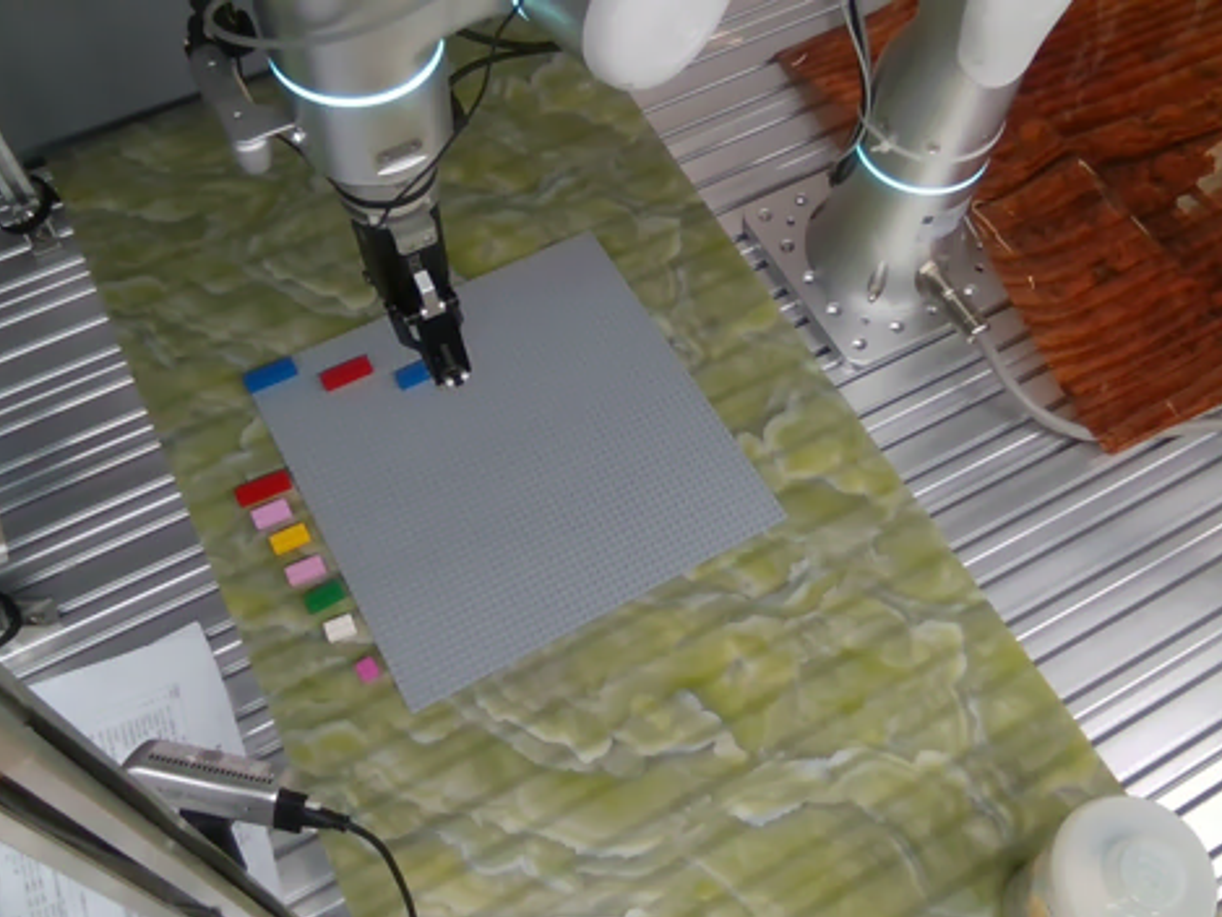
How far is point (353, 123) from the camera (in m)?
0.695
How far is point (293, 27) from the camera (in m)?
0.637
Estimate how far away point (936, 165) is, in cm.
105.1
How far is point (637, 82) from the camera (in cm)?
65.4
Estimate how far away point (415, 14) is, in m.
0.653
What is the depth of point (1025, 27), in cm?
91.8
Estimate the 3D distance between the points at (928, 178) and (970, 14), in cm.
19.0
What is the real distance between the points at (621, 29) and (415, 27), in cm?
12.3
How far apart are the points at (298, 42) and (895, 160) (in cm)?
59.0
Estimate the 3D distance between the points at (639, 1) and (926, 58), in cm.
43.9
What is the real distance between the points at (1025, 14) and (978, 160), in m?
0.175
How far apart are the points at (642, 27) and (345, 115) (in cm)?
19.0
